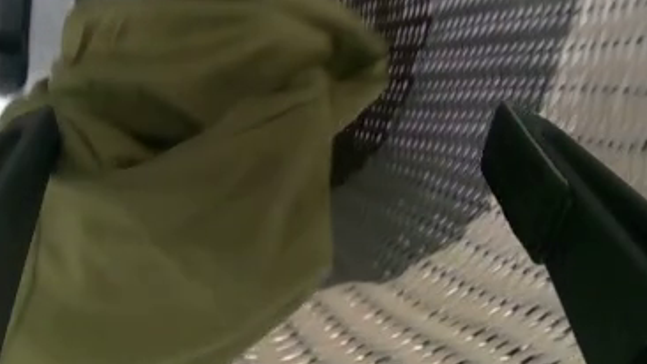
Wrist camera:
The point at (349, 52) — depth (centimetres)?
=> approx. 15.6 cm
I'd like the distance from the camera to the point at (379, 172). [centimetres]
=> approx. 54.0 cm
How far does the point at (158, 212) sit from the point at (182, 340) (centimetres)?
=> approx. 3.9 cm
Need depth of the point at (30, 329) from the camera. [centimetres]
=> approx. 13.9 cm
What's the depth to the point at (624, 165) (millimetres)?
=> approx. 381 mm
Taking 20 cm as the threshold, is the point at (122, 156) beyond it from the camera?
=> no
